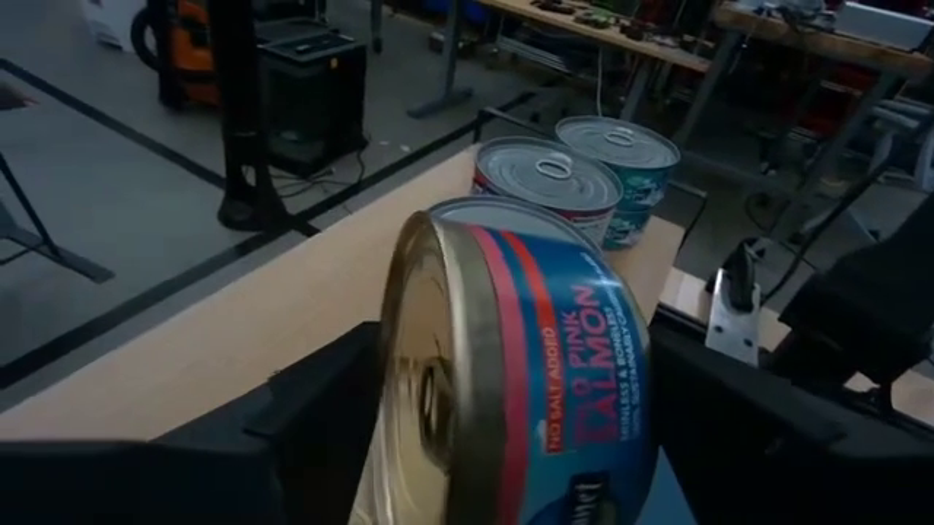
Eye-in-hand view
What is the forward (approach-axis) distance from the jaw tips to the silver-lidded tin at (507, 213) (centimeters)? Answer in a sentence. In the pointing direction, the distance still to close between the jaws and the silver-lidded tin at (507, 213) is 11.1 cm.
